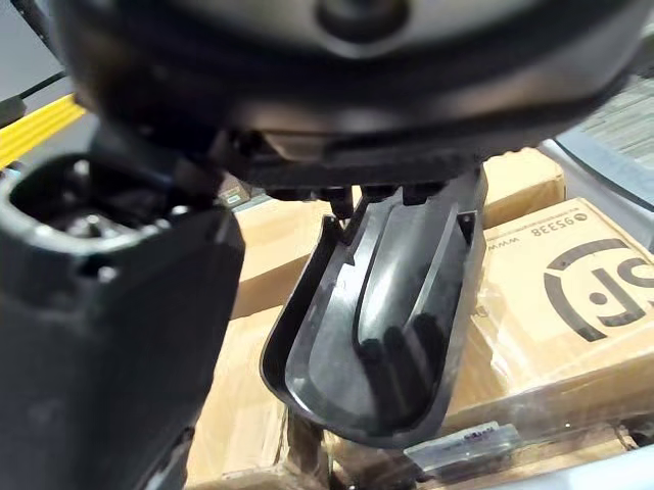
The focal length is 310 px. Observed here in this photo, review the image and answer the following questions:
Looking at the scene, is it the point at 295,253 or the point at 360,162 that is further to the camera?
the point at 295,253

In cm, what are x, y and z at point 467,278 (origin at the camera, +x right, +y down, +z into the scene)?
(7.9, 1.6, 18.3)

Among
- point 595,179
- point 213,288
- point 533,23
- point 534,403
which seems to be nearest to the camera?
point 533,23

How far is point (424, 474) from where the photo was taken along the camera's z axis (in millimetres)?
207

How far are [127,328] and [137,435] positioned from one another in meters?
0.02

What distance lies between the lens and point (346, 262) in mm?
247

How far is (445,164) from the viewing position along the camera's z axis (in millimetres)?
65

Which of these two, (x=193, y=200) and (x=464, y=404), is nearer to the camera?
(x=193, y=200)

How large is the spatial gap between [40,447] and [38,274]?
1.02 inches

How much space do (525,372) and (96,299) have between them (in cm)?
21.7

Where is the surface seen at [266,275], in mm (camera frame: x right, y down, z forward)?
(-76, 27, 341)

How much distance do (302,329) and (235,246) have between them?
0.544ft

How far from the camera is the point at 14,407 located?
41mm

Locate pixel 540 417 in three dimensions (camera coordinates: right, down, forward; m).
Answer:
(0.120, 0.097, 0.180)

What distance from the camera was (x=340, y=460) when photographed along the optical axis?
21.5cm

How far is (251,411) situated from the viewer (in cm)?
24.1

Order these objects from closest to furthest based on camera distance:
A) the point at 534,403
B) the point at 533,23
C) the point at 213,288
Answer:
1. the point at 533,23
2. the point at 213,288
3. the point at 534,403

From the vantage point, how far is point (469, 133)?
54mm

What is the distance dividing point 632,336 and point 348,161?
8.35 inches

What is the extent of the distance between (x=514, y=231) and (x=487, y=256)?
34 millimetres

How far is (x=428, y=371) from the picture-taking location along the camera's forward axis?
17.0 cm

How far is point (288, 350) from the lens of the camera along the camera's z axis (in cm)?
22.0
